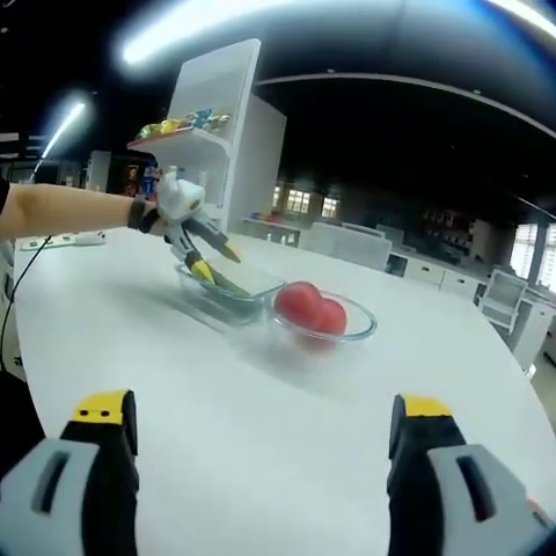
Tell me the width of the tomato at <298, 301> in the real world. Reply in plain English.
The tomato at <298, 301> has a width of 5.5 cm.

Find the distance between the tomato at <298, 301> and the camera. Reply in plain English.
The z-distance from the camera to the tomato at <298, 301> is 29.9 cm.

